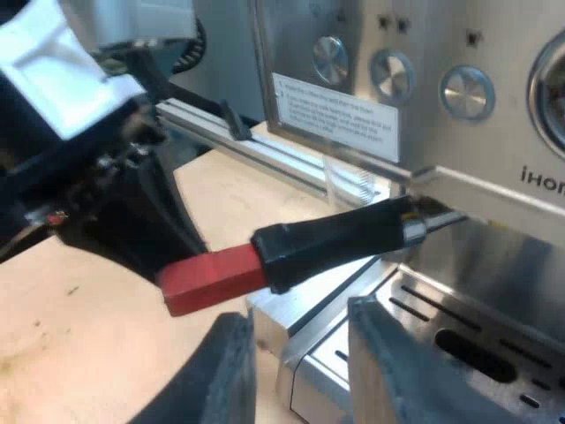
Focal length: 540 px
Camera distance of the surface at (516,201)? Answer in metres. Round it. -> 0.20 metres
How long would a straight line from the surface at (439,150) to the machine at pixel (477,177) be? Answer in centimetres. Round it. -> 2 centimetres
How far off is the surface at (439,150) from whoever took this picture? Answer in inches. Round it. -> 8 inches
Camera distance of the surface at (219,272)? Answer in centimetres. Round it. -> 25 centimetres
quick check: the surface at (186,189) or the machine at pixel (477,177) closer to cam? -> The machine at pixel (477,177)
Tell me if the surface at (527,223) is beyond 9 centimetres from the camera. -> Yep
